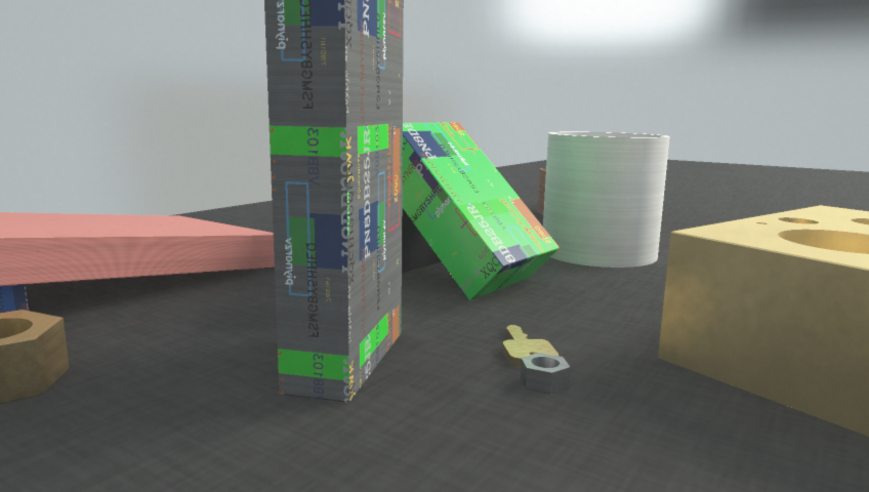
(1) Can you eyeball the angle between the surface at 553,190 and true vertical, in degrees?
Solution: 0°
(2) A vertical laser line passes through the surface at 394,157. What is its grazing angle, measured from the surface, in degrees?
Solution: 0°
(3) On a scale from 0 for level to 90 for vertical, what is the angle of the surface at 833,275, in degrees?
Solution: 90°
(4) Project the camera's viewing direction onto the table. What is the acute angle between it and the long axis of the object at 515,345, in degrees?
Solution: 7°
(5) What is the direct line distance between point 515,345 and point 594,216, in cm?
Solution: 16.9 centimetres
